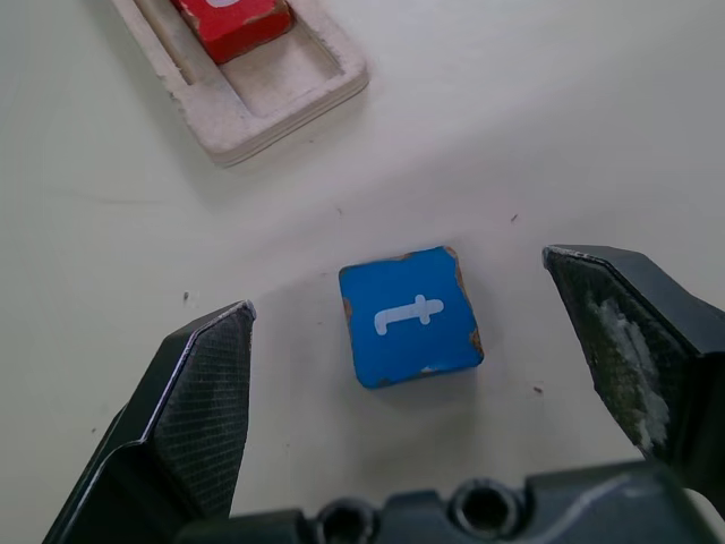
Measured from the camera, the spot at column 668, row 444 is 6.4 cm away.
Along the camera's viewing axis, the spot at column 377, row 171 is 13.7 cm out.
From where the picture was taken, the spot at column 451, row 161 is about 13.6 cm away.
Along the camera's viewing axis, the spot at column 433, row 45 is 14.9 cm out.
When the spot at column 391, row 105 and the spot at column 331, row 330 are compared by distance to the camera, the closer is the spot at column 331, row 330.
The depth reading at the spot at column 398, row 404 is 11.4 cm.
